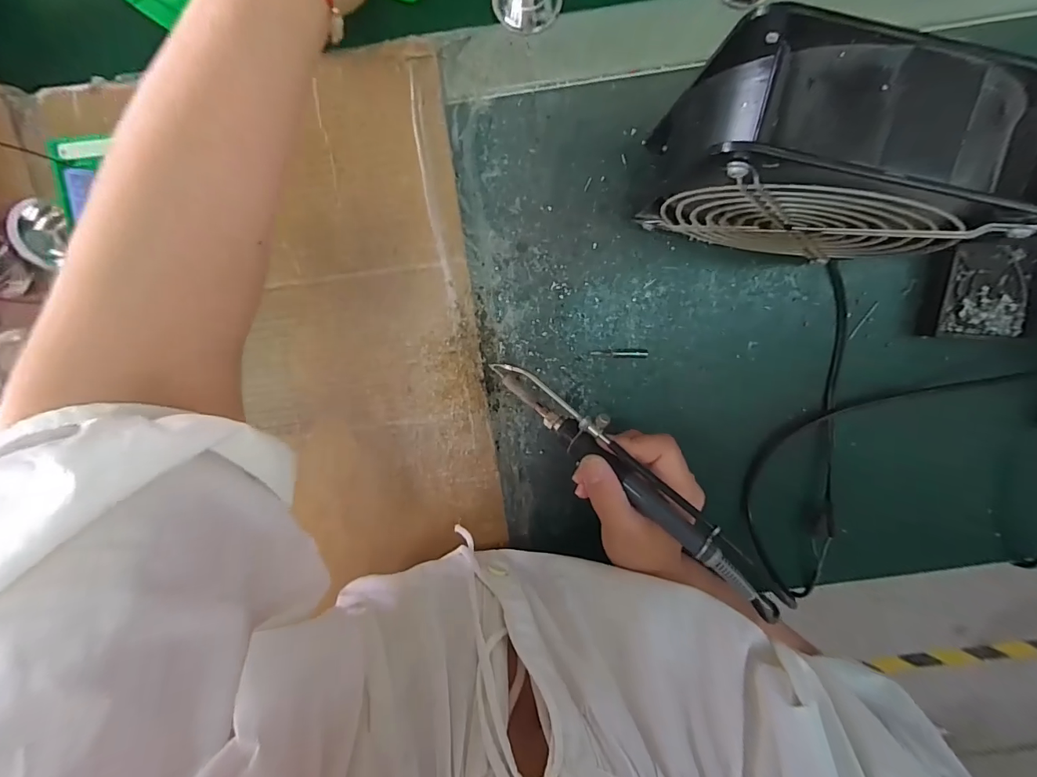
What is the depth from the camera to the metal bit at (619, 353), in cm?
32.4
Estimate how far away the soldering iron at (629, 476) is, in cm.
27.4
